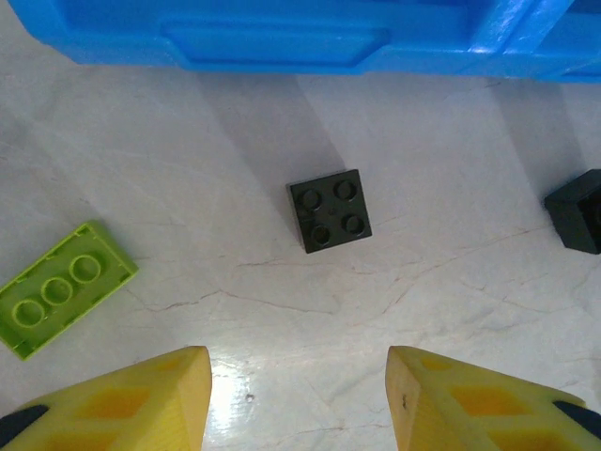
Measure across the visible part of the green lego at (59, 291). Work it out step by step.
Physical span ~ 3.1 cm
Edge pixels: (36, 262), (80, 317)
Apparent span = sqrt((80 - 36)**2 + (317 - 262)**2) = 70 px
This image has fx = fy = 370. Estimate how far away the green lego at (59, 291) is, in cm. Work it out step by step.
Distance = focal length * physical span / apparent span = 370 * 3.1 / 70 = 16.4 cm
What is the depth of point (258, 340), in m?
0.190
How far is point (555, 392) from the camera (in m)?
0.066
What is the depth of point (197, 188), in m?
0.176
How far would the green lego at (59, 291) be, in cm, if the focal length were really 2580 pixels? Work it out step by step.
Distance = focal length * physical span / apparent span = 2580 * 3.1 / 70 = 114.3 cm
